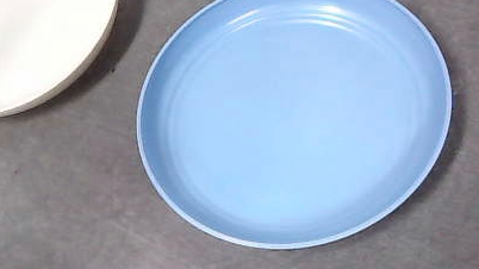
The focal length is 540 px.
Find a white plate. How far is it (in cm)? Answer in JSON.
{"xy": [8, 19], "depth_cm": 46.7}
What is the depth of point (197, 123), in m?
0.381
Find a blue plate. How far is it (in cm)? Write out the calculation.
Pixel: (294, 108)
Edge pixels: (138, 113), (449, 113)
Apparent size = 449 - 138 = 311 px
True size ≈ 19.8 cm
Distance from the camera = focal length × true size / apparent size = 540 × 19.8 / 311 = 34.4 cm
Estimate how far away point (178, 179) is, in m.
0.364
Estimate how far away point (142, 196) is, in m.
0.380
